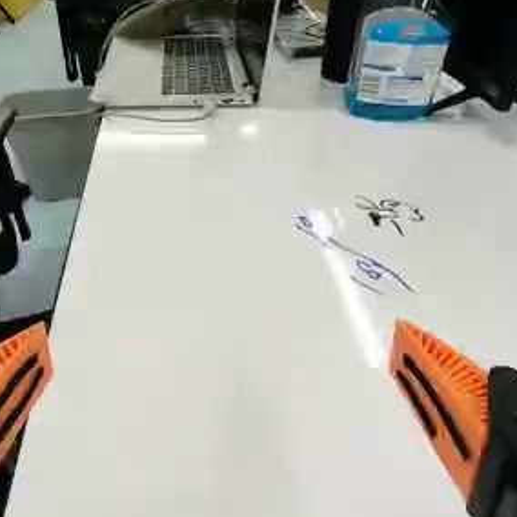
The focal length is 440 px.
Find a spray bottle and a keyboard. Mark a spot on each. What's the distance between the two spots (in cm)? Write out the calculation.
Spray bottle: at (405, 30), depth: about 49.9 cm
Keyboard: at (193, 62), depth: about 68.2 cm
Difference in the image plane: about 25.6 cm
Depth difference = 68.2 - 49.9 = 18.3 cm
Distance = sqrt(difference in the image plane^2 + depth difference^2) = sqrt(25.6^2 + 18.3^2) = 31.5 cm
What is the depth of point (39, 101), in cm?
157.8
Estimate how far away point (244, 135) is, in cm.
52.4
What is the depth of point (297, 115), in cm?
57.4
